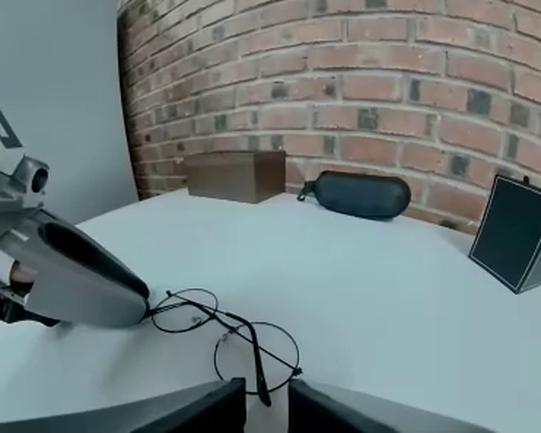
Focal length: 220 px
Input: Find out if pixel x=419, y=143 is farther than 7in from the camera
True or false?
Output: true
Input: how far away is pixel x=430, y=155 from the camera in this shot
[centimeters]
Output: 35.5cm
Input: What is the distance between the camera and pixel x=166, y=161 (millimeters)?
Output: 734mm
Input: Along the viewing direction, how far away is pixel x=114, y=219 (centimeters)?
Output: 40.4cm
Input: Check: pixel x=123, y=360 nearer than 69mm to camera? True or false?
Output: false
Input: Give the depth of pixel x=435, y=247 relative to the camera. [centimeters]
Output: 27.1cm
